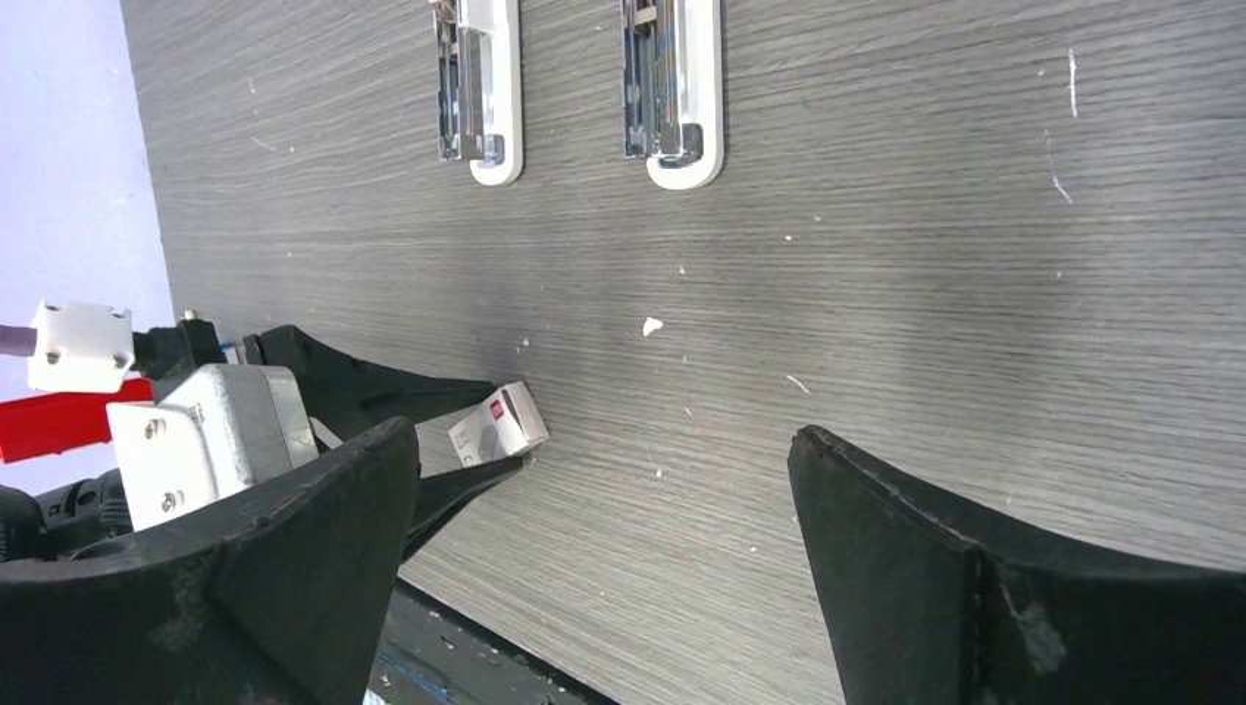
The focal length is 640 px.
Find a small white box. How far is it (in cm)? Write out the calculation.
Pixel: (500, 432)
Opposite edges: (483, 401), (509, 456)
Apparent size = sqrt((509 - 483)**2 + (456 - 401)**2) = 61 px
Physical size ~ 3.0 cm
Depth = focal length * physical size / apparent size = 640 * 3.0 / 61 = 31.5 cm
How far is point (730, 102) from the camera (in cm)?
22.0
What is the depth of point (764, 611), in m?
0.249
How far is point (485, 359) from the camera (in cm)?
33.0
